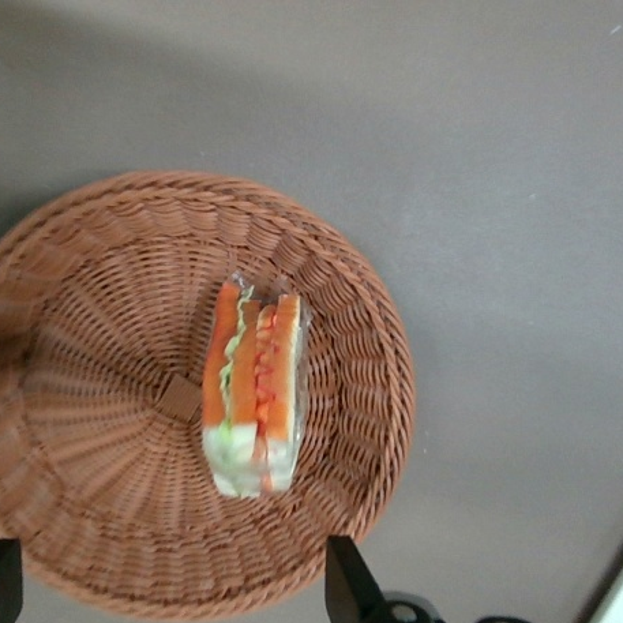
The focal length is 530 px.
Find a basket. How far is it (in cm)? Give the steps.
Pixel: (67, 409)
Opposite edges: (175, 172), (175, 618)
Span in pixels = 618 − 172 = 446 px
Real span ≈ 28.5 cm
Depth = focal length × real span ÷ span in pixels = 530 × 28.5 ÷ 446 = 33.9 cm
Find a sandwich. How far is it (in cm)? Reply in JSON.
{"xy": [252, 387], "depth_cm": 25.7}
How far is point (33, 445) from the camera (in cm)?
35.7
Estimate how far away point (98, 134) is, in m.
0.330
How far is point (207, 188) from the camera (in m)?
0.293
